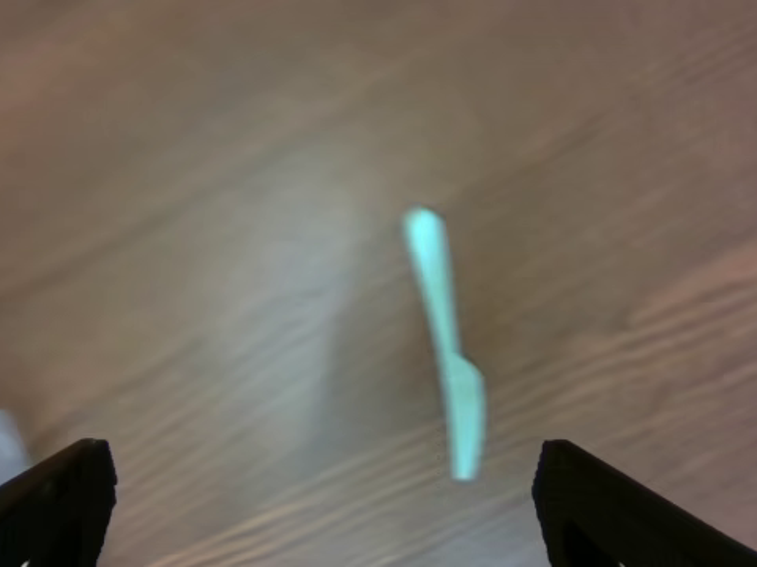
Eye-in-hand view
Give the straight-line distance between the white plastic utensil and the tool tip. [millimeters] Just the number.
250
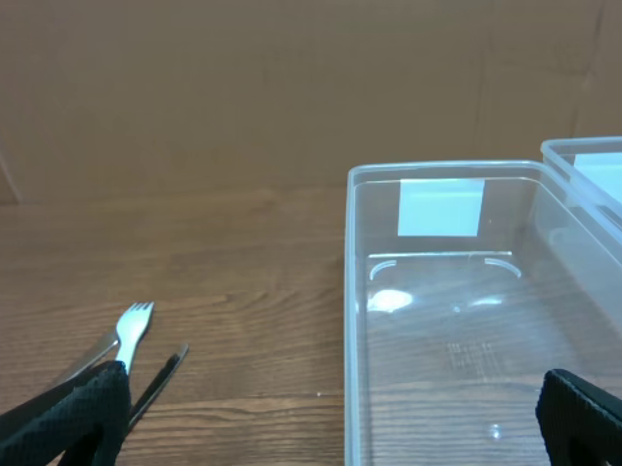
Give the straight-line distance between the white plastic fork and the tool tip. [millimeters] Just the number.
319
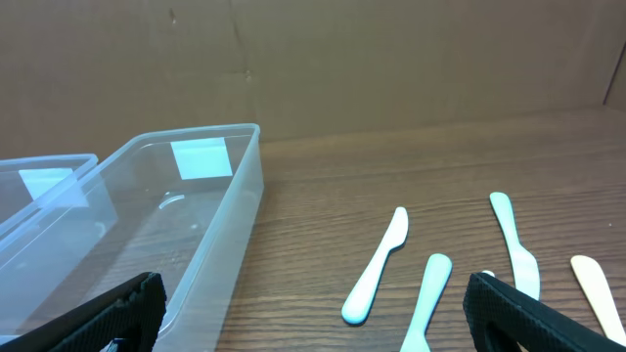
Give the straight-line distance between the white plastic utensil at (359, 299) and the tool tip. [millimeters] Just the number.
214
